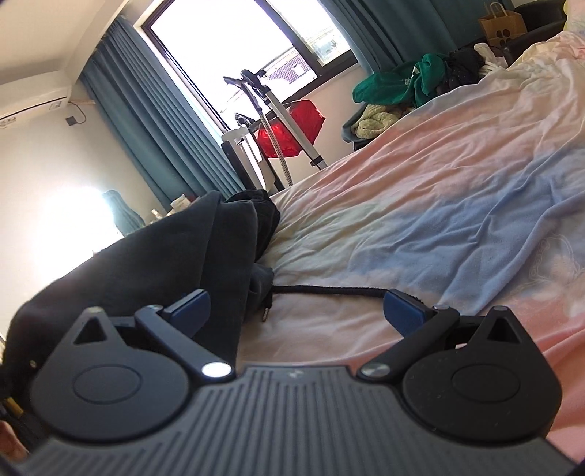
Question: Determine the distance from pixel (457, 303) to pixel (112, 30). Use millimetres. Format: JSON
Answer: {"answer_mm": 2783}

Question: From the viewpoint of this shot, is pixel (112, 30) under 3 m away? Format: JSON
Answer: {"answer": true}

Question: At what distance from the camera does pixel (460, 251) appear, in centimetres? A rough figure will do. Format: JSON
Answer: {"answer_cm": 24}

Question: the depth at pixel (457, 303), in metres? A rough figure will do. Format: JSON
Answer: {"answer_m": 0.20}

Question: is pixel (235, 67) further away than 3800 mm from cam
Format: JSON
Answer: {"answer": false}

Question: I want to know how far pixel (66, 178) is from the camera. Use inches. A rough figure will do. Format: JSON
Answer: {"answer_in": 56}

